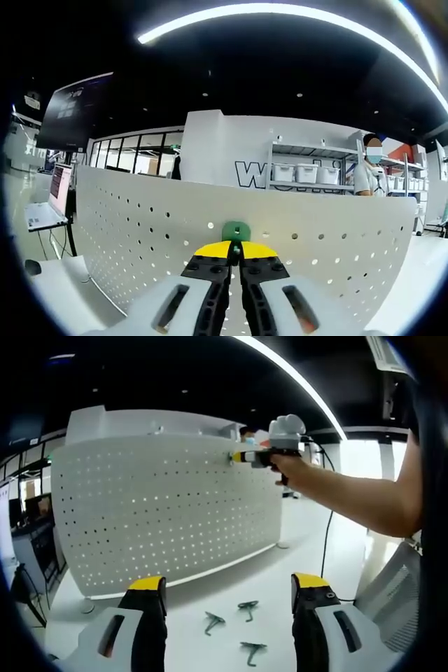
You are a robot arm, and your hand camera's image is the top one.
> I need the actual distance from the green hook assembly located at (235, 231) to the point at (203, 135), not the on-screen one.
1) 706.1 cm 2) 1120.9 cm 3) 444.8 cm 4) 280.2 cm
4
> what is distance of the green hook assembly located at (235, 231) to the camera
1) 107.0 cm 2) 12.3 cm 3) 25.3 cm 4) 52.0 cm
2
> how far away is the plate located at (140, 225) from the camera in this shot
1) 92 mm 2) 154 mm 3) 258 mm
2
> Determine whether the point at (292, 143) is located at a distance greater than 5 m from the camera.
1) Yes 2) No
2
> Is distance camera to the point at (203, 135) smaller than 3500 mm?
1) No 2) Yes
2
